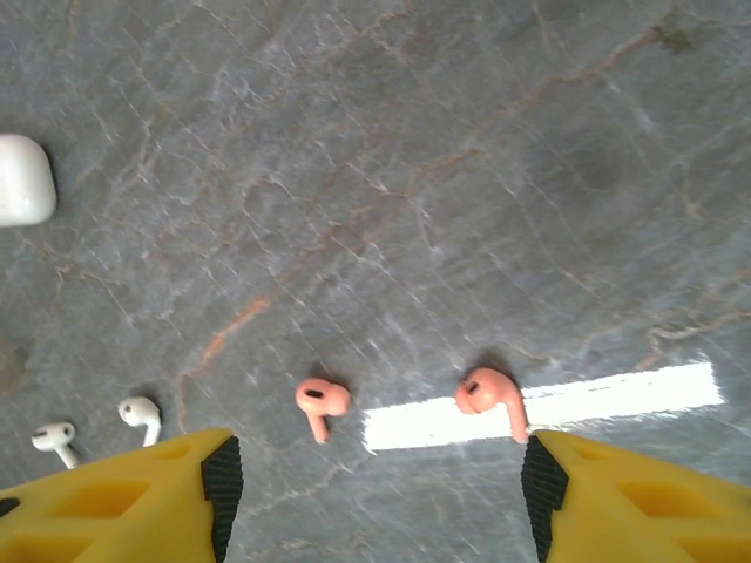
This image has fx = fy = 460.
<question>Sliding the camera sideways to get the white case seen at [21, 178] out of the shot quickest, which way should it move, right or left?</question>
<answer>right</answer>
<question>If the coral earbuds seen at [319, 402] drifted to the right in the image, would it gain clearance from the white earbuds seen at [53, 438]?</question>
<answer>yes</answer>
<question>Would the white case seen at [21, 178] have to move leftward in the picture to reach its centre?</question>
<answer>no</answer>
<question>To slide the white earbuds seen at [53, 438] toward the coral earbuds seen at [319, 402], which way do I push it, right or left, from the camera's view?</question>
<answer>right</answer>
